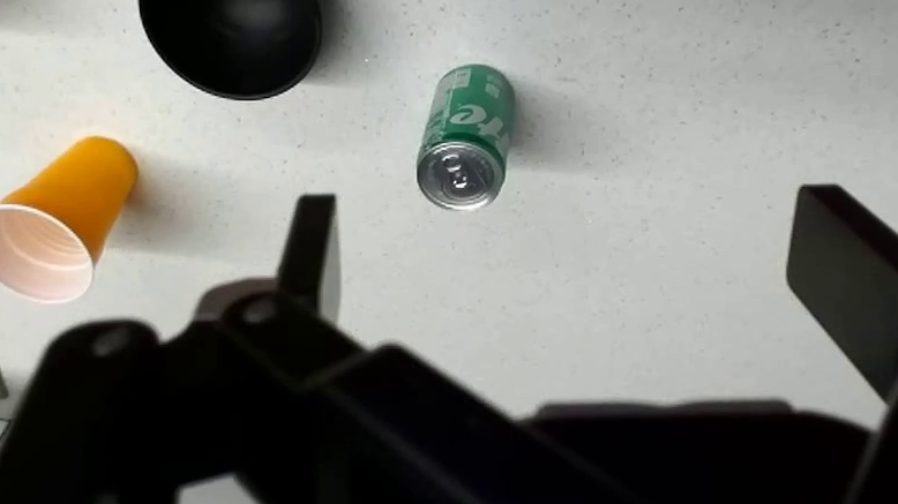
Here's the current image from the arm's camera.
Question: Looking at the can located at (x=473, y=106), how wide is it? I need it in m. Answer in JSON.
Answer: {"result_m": 0.054}

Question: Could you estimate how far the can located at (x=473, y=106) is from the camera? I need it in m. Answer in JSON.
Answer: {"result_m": 0.547}

